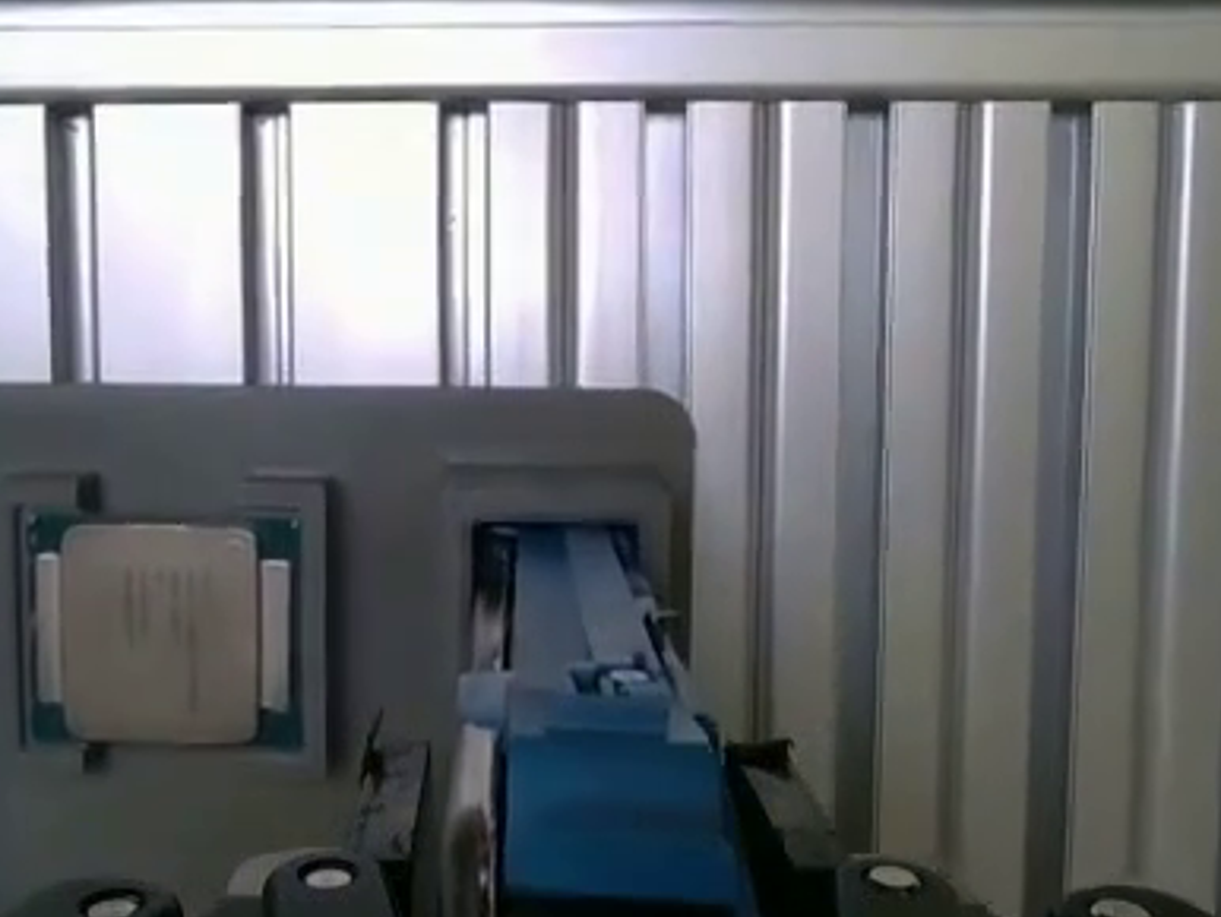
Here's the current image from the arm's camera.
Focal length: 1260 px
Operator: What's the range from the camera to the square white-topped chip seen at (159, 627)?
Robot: 0.233 meters
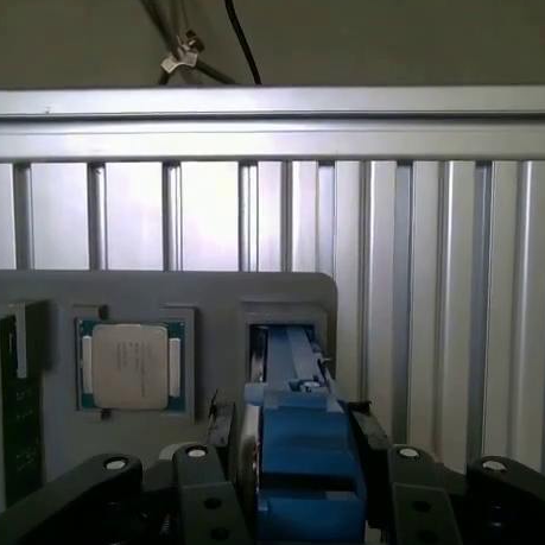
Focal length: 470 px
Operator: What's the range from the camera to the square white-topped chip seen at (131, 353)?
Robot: 0.224 meters
